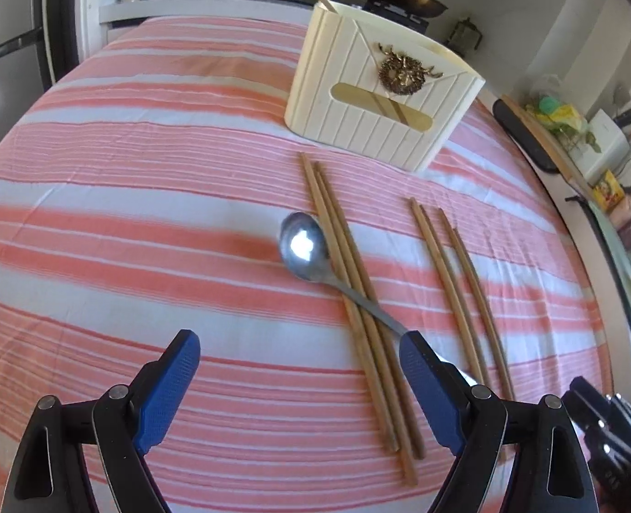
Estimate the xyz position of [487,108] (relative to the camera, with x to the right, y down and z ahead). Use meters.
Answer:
(0.459, -0.387, 0.568)

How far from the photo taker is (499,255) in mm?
253

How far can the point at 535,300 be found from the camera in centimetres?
23.8

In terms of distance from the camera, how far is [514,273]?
249 millimetres

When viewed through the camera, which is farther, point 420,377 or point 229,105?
point 229,105

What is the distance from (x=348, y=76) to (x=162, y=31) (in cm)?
44.1

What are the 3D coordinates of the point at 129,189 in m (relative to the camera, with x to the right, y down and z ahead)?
(-0.133, -0.049, 0.167)

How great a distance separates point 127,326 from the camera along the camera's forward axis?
0.125m

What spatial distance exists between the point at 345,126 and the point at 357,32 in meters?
0.091

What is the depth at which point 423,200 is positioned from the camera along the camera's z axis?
0.253 metres

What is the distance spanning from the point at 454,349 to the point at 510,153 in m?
0.489

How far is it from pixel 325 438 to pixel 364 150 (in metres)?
0.239

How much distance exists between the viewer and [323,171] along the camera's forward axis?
228 millimetres

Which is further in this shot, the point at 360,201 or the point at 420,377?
the point at 360,201

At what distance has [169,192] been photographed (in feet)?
0.577

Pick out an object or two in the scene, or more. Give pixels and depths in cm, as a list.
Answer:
- cream utensil box (374,105): 21.6 cm
- steel spoon (304,248): 15.7 cm

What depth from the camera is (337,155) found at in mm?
247

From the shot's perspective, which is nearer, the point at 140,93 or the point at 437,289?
the point at 437,289
